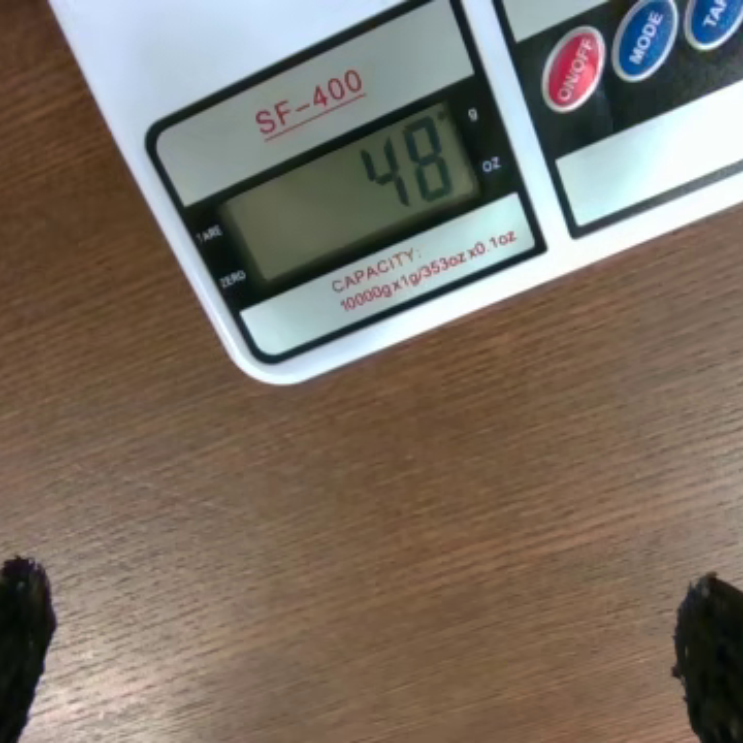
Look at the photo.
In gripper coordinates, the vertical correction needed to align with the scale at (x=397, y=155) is 5 centimetres up.
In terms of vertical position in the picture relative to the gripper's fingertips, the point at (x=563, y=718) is further down.
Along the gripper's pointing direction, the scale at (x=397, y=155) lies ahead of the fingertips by 7 centimetres.
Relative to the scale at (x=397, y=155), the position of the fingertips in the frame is lower.
